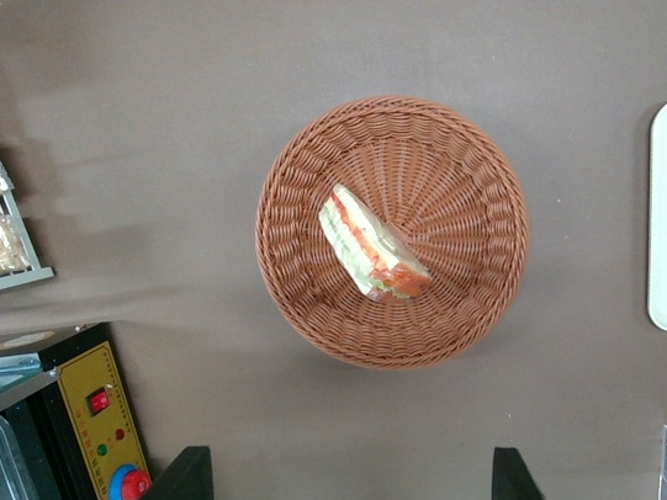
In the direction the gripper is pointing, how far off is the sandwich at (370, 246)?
31.2 centimeters
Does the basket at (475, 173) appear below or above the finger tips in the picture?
above
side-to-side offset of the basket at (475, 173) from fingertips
right by 10.6 centimeters
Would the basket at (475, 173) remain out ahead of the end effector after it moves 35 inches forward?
no
